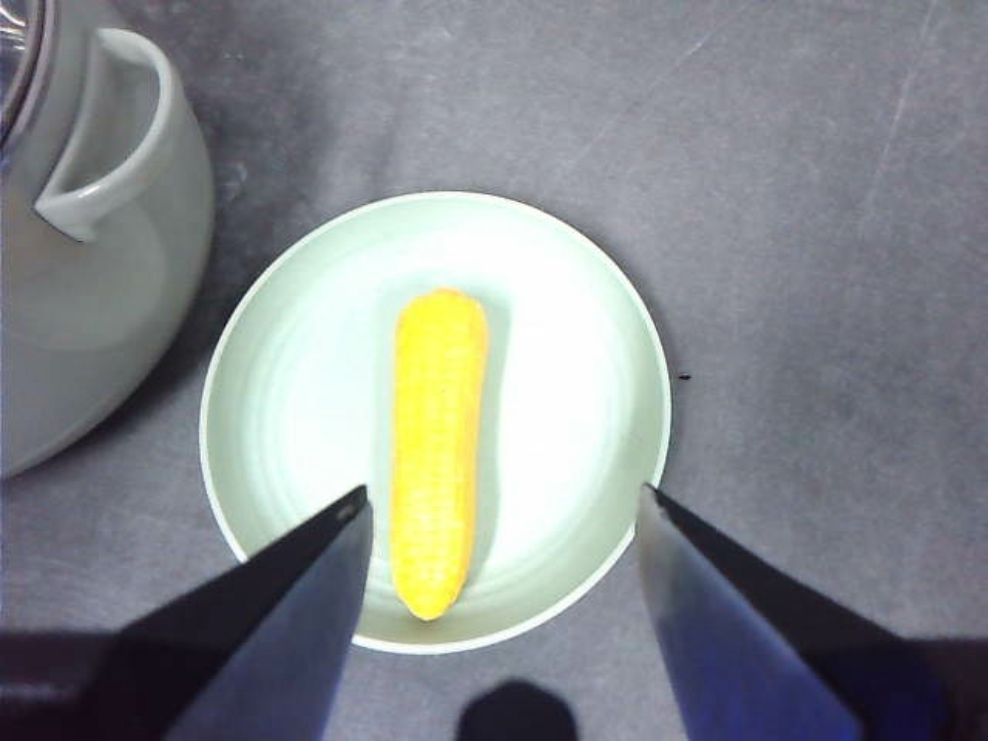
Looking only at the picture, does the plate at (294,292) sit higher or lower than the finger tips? higher
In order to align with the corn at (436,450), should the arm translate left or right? left
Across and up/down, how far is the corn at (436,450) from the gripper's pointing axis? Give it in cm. 2.7 centimeters left; 5.6 centimeters down
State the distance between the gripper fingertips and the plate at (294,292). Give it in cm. 21.8 centimeters
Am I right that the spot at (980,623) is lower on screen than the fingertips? yes
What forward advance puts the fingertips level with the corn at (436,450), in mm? 128 millimeters
